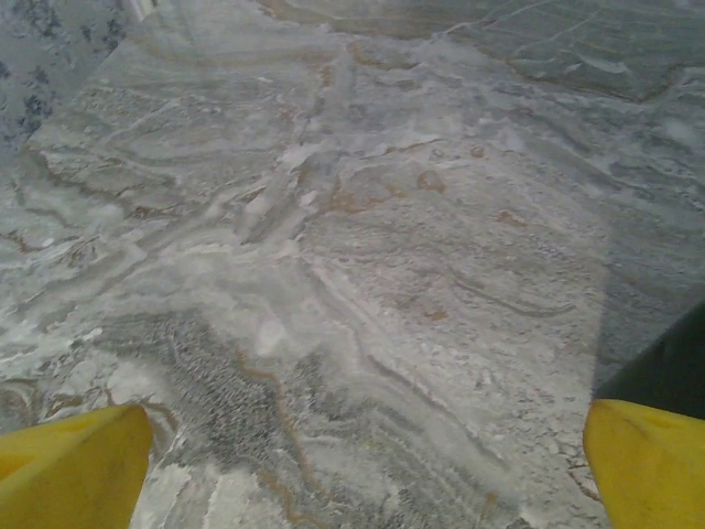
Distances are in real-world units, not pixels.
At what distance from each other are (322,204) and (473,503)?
0.138 metres

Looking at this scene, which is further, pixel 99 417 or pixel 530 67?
pixel 530 67

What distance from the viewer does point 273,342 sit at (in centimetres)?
16.7

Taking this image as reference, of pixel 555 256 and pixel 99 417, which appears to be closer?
pixel 99 417

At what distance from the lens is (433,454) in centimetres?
14.1

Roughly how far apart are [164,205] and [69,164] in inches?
2.83

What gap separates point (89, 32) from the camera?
34.5cm

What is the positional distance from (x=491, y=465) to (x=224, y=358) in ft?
0.333

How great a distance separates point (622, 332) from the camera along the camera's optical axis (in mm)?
162

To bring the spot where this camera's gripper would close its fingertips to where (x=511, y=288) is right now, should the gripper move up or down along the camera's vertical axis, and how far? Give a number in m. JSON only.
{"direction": "up", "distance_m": 0.025}

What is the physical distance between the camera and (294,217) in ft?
0.671

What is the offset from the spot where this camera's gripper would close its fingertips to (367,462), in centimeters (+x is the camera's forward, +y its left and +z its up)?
(4.7, -0.4, -3.0)

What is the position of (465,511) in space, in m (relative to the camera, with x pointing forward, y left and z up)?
(0.131, -0.035, -0.075)

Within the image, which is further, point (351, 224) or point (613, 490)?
point (351, 224)

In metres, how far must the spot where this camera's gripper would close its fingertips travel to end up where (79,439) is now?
0.053

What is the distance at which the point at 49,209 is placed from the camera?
21.7 centimetres

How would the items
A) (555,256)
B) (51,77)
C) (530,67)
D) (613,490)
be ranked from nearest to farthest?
(613,490)
(555,256)
(530,67)
(51,77)

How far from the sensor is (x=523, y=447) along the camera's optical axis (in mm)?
141

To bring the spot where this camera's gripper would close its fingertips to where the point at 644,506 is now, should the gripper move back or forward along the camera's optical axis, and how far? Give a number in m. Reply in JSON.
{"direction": "back", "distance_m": 0.019}

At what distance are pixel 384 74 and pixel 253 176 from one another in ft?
0.375

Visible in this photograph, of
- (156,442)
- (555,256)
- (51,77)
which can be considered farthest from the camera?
(51,77)

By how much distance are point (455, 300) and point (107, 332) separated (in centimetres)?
14.2

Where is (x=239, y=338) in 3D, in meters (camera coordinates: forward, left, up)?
(0.169, 0.043, -0.029)

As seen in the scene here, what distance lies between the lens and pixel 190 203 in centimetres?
21.4

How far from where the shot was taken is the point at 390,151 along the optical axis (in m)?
0.228

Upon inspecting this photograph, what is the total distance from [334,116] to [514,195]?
0.111 metres

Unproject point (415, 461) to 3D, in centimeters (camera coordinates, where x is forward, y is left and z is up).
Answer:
(14.0, -2.1, -6.4)
